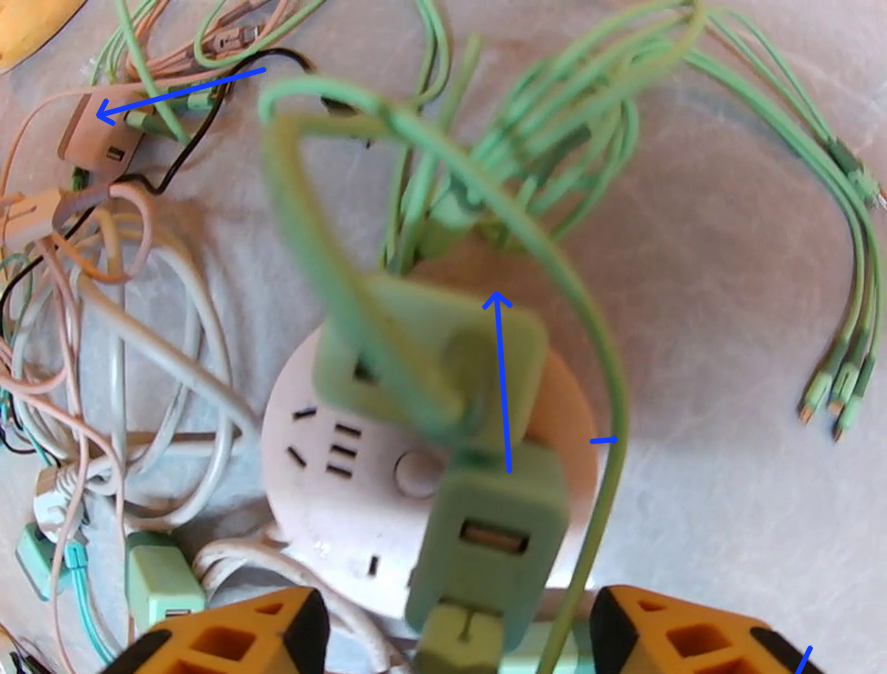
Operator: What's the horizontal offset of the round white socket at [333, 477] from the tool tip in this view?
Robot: Left: 39 millimetres
